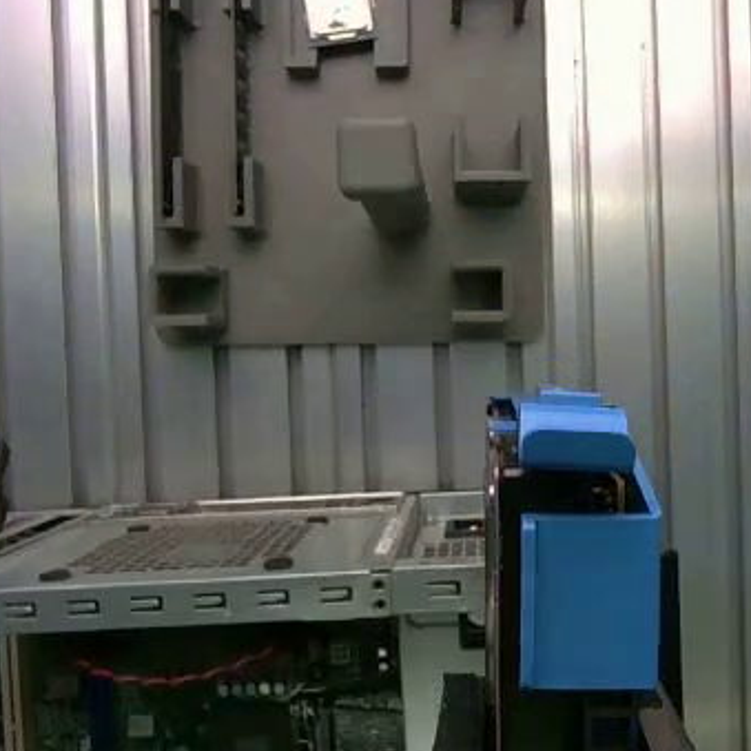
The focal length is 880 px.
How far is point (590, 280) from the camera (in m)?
0.48
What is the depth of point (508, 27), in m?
0.47
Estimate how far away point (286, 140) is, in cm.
46.6
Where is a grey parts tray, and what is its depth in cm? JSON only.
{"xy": [353, 89], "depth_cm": 46.6}
